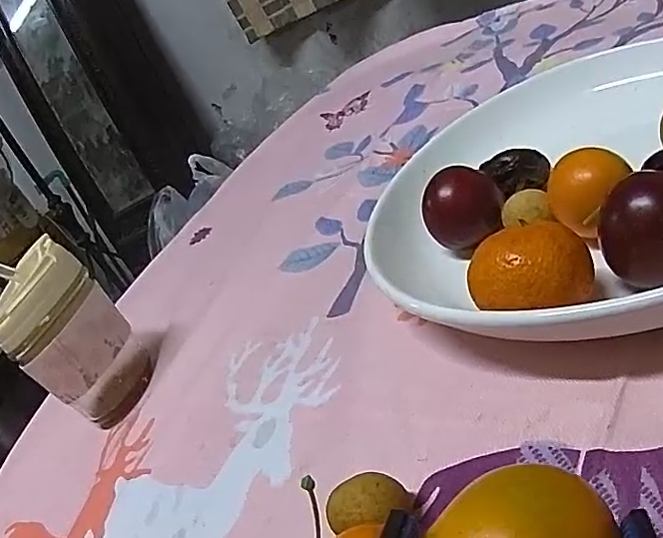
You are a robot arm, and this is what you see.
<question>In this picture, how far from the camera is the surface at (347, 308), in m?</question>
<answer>0.320</answer>
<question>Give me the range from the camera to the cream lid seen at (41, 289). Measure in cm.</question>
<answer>37.3</answer>
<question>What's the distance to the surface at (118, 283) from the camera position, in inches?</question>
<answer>87.4</answer>
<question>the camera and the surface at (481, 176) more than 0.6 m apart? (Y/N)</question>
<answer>N.</answer>
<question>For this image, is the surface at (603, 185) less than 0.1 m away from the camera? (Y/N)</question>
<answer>N.</answer>
